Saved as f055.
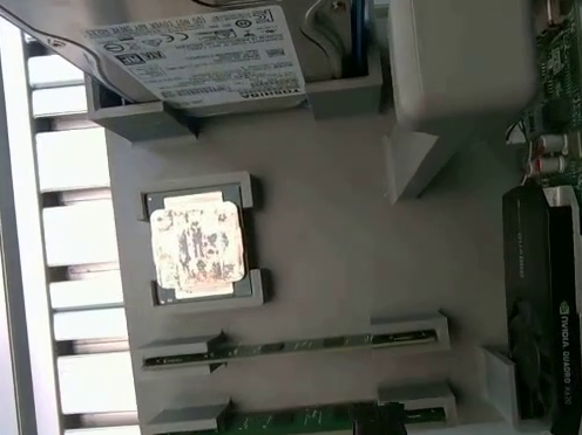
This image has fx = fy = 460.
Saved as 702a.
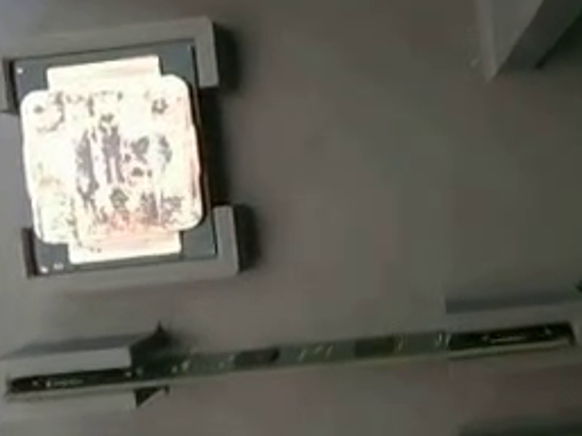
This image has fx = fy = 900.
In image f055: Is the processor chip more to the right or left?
left
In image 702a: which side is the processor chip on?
left
